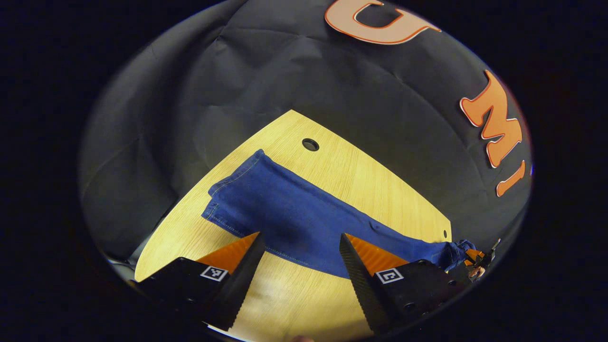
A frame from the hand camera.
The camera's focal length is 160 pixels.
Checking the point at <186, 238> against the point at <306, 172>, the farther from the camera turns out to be the point at <306, 172>.
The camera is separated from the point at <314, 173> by 37.9 cm.
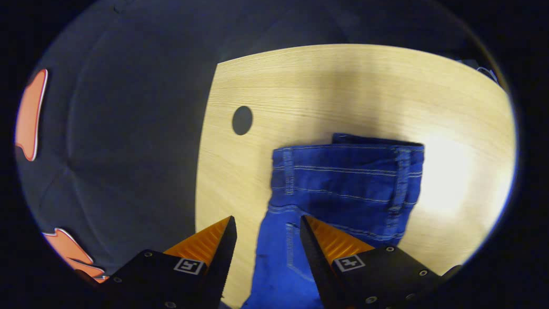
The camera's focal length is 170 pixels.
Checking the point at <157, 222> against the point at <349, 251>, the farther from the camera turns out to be the point at <157, 222>.
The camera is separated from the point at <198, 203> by 40.2 cm.
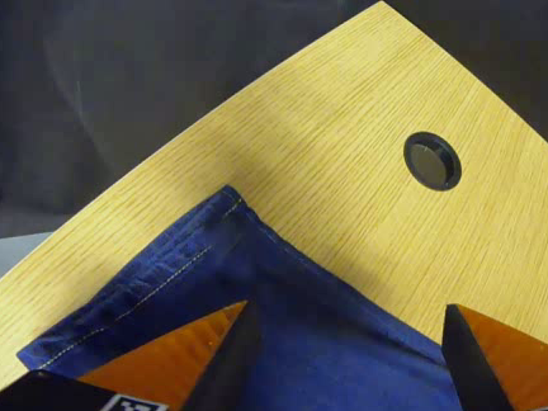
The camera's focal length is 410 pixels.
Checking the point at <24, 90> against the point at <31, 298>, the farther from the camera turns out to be the point at <24, 90>.
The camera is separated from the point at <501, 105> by 38.4 cm.
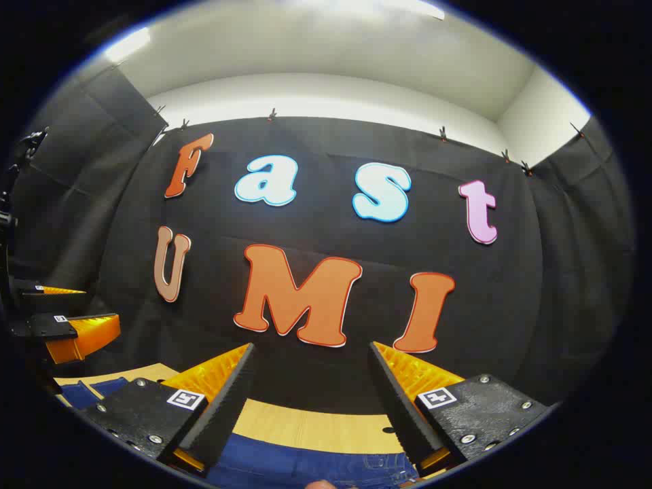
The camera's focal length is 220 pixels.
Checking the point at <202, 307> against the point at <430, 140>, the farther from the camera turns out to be the point at <430, 140>.
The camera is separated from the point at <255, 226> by 67.5 cm.
